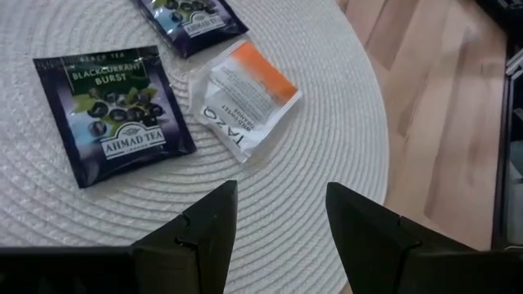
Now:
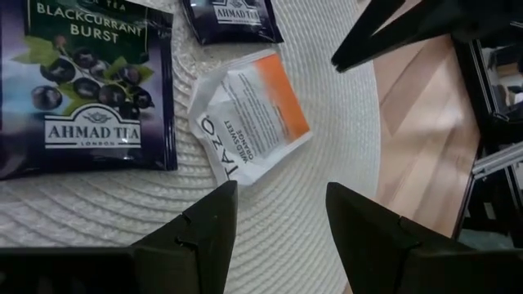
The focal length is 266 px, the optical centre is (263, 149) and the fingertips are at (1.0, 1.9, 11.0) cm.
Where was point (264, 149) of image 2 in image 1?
[261, 116]
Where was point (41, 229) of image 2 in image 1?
[123, 212]
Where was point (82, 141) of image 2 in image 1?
[127, 149]
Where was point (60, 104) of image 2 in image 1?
[106, 130]
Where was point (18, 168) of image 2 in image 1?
[97, 176]
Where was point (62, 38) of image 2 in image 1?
[93, 89]
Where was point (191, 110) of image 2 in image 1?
[192, 106]
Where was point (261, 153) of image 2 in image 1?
[260, 121]
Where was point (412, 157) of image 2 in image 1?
[420, 82]
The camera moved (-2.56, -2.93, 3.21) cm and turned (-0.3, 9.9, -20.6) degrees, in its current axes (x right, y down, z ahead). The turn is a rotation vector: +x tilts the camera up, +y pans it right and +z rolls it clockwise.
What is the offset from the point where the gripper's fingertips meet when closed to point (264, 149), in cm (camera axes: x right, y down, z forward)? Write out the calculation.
Match in image 1: (261, 116)
Lens distortion: small
Corrected for the turn = (261, 116) rotated by (0.3, -9.9, 20.6) degrees = (228, 107)
Shift in y = 107 - 149 = -42 px
Pixels from centre = 107 - 149 = -42 px
Depth = (focal length * move down - pixels from centre * move ahead) / shift = (266 * (-2.93) - (-42) * 3.21) / (-42) = (-779.38 - (-134.82)) / (-42) = -644.56 / (-42) = 15.3 cm
Right of the camera = (x - centre x) * depth / focal length = (264 - 263) * 15.3 / 266 = 0.1 cm
Down from the camera = (y - centre y) * depth / focal length = (149 - 149) * 15.3 / 266 = 0.0 cm
Offset = (right, down, depth) - fingertips = (0.1, 0.0, 15.3) - (1.0, 1.9, 11.0) = (-0.9, -1.9, 4.3) cm
Is that point where the fingertips would close? no
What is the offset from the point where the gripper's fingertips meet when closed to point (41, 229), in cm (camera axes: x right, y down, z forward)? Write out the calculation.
Match in image 1: (123, 212)
Lens distortion: small
Corrected for the turn = (123, 212) rotated by (0.3, -9.9, 20.6) degrees = (43, 150)
Shift in y = 150 - 229 = -79 px
Pixels from centre = 150 - 149 = 1 px
Depth = (focal length * move down - pixels from centre * move ahead) / shift = (266 * (-2.93) - 1 * 3.21) / (-79) = (-779.38 - 3.21) / (-79) = -782.59 / (-79) = 9.9 cm
Right of the camera = (x - centre x) * depth / focal length = (41 - 263) * 9.9 / 266 = -8.3 cm
Down from the camera = (y - centre y) * depth / focal length = (229 - 149) * 9.9 / 266 = 3.0 cm
Offset = (right, down, depth) - fingertips = (-8.3, 3.0, 9.9) - (1.0, 1.9, 11.0) = (-9.3, 1.1, -1.1) cm
Is that point where the fingertips would close? no
